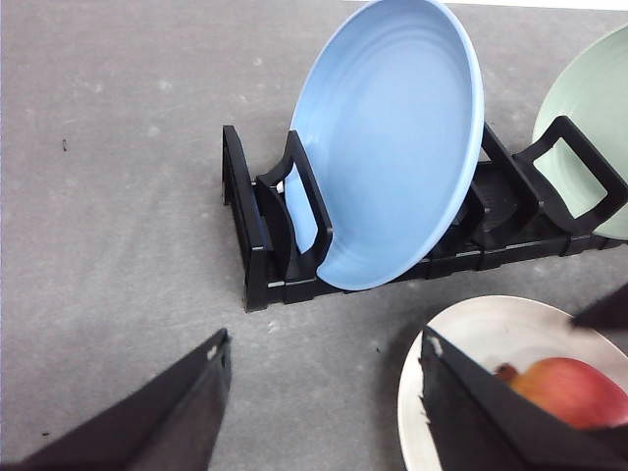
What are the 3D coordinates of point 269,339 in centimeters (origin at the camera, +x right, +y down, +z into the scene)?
(-4.3, 7.7, 33.0)

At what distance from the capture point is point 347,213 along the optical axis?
356mm

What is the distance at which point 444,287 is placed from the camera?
0.389m

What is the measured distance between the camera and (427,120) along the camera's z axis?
0.958ft

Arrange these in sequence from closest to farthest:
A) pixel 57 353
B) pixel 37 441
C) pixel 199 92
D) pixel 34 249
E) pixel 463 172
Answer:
pixel 463 172 < pixel 37 441 < pixel 57 353 < pixel 34 249 < pixel 199 92

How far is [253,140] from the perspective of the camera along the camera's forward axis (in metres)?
0.459

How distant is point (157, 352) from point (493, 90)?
20.10 inches

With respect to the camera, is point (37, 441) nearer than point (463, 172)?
No

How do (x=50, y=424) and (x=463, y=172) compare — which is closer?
(x=463, y=172)

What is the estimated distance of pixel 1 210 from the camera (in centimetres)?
35.5

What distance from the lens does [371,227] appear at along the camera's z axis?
1.088 feet

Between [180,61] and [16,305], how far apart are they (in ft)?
1.077

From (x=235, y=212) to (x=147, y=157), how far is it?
11.6 centimetres

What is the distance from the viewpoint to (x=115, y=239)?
357 millimetres

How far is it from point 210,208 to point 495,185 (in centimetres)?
26.0

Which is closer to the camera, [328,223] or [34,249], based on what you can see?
[328,223]

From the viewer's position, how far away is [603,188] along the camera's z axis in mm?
419

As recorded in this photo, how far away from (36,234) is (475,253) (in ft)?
1.163

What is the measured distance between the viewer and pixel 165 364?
0.305 meters

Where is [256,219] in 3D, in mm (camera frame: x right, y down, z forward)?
(-47, -10, 295)

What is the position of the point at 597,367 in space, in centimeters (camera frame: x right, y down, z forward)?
(21.6, 10.6, 35.8)

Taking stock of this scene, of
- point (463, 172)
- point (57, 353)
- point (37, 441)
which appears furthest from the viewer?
point (57, 353)

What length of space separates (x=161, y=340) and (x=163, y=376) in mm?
237
